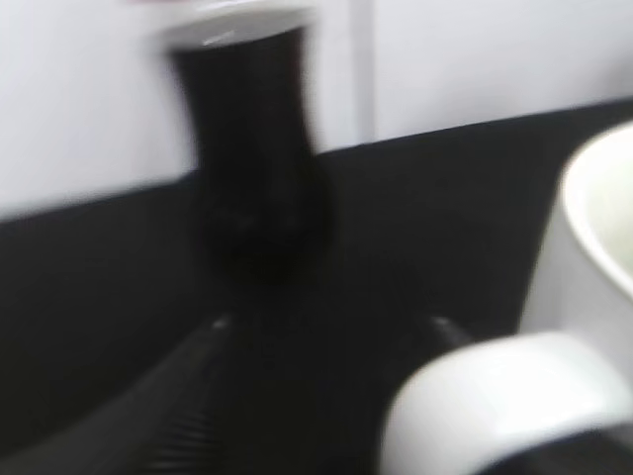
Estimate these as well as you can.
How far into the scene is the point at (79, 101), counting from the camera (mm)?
Somewhere near 249 millimeters.
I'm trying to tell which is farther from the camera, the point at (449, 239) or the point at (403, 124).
The more distant is the point at (403, 124).
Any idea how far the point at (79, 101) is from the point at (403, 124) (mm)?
About 179 millimeters apart.
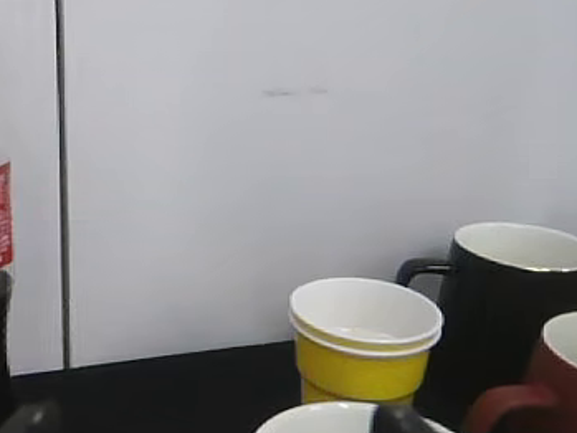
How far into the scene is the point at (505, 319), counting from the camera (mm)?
Somewhere near 460 millimeters.
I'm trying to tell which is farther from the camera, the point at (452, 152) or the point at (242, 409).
The more distant is the point at (452, 152).
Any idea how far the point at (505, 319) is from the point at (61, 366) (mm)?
About 253 millimeters apart.
